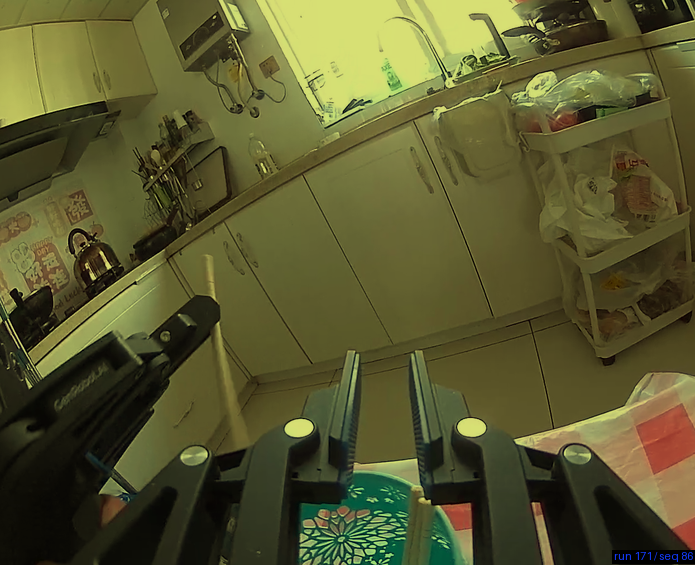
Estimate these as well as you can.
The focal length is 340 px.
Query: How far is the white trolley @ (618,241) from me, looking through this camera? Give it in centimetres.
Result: Approx. 59.6 centimeters.
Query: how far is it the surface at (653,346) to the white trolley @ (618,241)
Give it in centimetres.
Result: Approx. 34.2 centimeters.
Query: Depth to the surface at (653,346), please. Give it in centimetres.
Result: Approx. 63.5 centimeters.
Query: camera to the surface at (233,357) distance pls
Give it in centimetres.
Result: Approx. 150.0 centimeters.
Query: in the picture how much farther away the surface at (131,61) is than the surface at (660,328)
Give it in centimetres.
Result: Approx. 80.1 centimeters.
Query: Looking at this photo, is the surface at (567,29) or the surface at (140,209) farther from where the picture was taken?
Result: The surface at (140,209).
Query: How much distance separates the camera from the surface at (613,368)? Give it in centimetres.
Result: Approx. 68.3 centimeters.
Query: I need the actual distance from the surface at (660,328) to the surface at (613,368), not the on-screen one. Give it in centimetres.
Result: Approx. 18.2 centimeters.
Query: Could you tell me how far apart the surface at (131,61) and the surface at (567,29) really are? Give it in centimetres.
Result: Approx. 217.6 centimeters.
